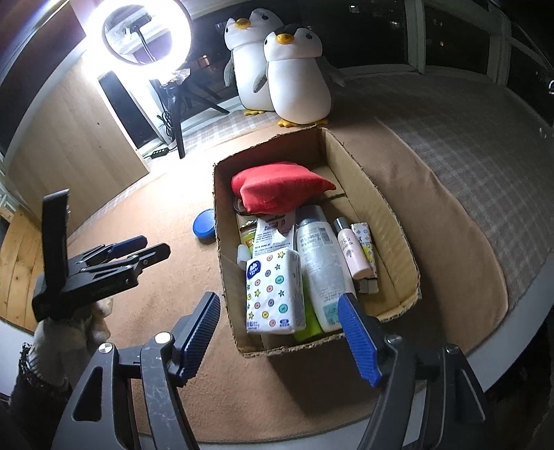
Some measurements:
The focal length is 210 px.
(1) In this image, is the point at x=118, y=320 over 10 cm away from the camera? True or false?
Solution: True
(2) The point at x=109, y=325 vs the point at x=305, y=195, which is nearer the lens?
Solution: The point at x=305, y=195
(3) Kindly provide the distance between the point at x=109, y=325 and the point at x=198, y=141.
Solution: ~47.7 cm
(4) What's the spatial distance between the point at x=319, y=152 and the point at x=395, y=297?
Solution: ~23.7 cm
